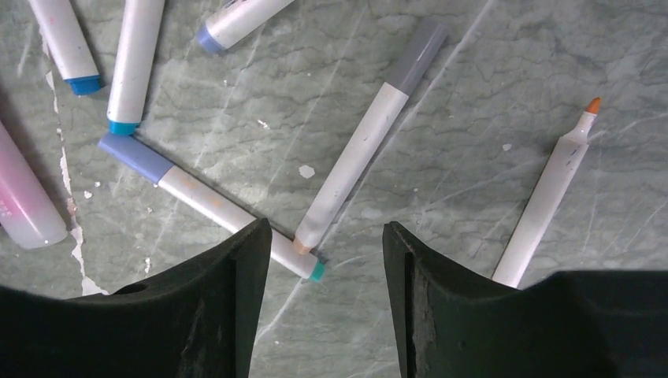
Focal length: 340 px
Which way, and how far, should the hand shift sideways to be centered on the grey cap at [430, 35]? 42 millimeters to the right, roughly.
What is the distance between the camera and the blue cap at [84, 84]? Maybe 143 millimeters.
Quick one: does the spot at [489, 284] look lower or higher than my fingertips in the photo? In the photo, the spot at [489, 284] appears lower than the fingertips.
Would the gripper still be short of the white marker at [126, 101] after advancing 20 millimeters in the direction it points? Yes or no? Yes
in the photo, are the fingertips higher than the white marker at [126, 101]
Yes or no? No.
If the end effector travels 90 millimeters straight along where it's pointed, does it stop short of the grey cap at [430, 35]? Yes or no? No
